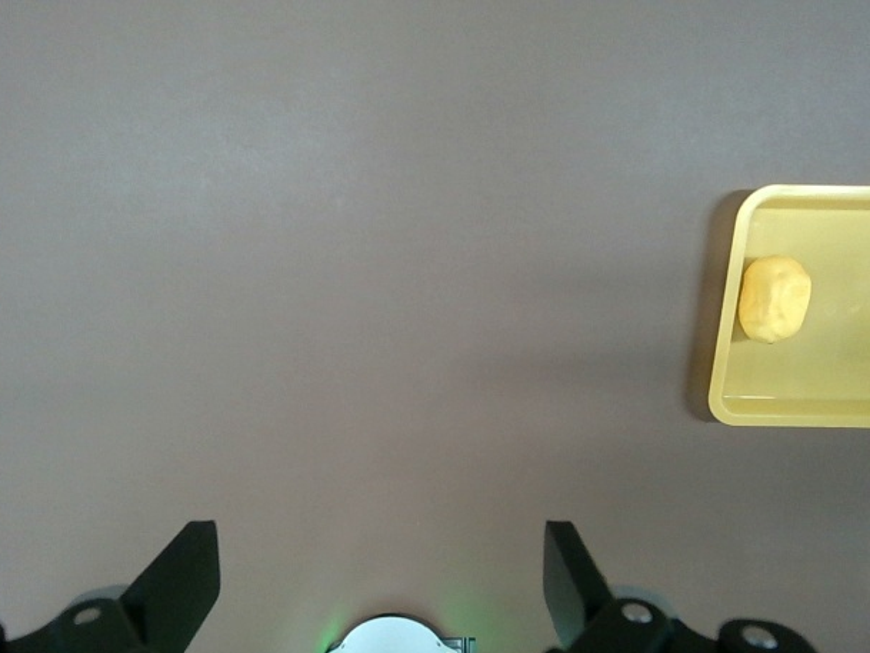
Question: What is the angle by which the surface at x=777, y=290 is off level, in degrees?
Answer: 12

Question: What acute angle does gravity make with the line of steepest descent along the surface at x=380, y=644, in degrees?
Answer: 76

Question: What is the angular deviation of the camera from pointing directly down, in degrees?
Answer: 12

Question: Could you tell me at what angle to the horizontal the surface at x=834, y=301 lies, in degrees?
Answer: 0

